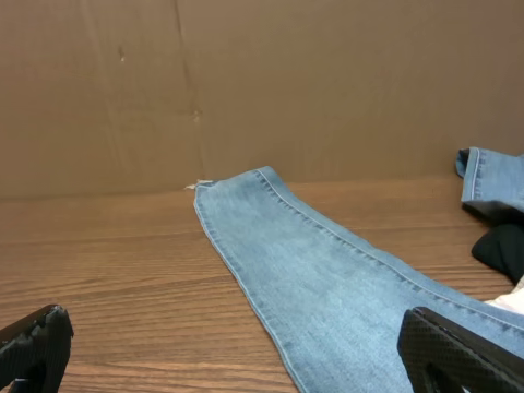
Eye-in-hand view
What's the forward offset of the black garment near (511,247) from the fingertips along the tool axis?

Close to 24.6 cm.

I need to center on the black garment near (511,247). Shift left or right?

That's right.

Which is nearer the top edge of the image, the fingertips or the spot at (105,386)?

The fingertips are nearer the top of the image than the spot at (105,386).

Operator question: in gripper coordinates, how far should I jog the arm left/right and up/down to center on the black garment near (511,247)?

Go 29.1 cm to the right and 13.3 cm down.

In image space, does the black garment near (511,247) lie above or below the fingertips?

The black garment near (511,247) appears above the fingertips in the photo.

